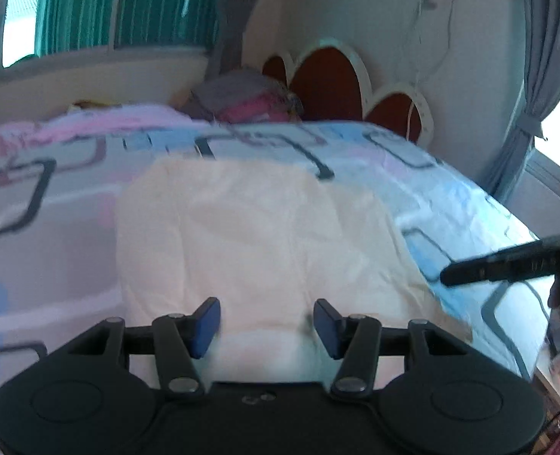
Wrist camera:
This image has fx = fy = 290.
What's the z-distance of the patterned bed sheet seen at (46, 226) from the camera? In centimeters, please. 27.1 centimetres
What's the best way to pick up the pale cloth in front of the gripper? Pinch it gently by a fold or edge and lift slowly so it doesn't snag or bunch up.
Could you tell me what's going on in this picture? A black gripper is in front of a pale piece of fabric lying on a bed with a patterned sheet, in a bedroom with curtained windows and a scalloped headboard.
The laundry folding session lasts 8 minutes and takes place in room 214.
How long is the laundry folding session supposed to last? It lasts 8 minutes.
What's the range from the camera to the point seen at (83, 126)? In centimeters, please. 61.6 centimetres
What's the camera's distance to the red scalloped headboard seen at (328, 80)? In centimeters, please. 146.9 centimetres
